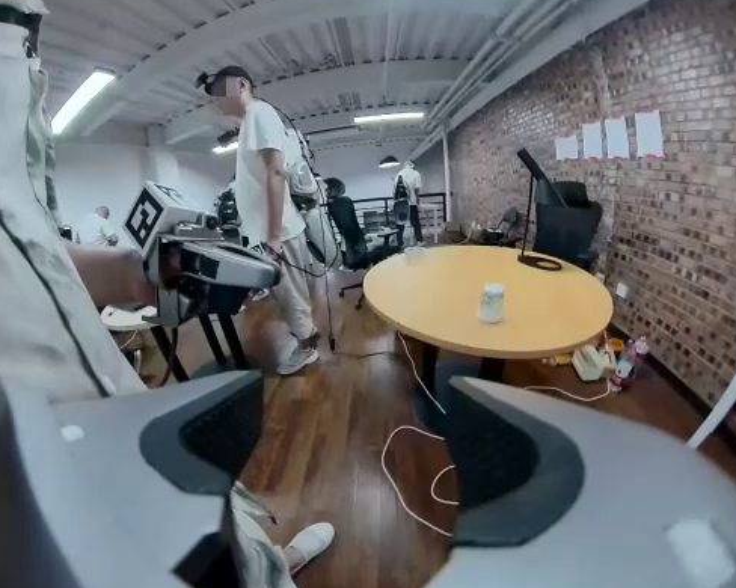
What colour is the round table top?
Light yellowish wood
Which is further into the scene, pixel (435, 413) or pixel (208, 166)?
Pixel (208, 166) is more distant.
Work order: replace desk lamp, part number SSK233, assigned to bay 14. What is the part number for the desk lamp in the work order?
The part number for the desk lamp is SSK233.
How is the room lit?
By bright ceiling strip lights
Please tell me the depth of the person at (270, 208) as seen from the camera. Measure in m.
It's roughly 0.94 metres from the lens.
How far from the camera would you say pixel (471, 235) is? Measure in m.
3.98 metres or so.
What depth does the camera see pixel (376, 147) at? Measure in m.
4.73 metres or so.
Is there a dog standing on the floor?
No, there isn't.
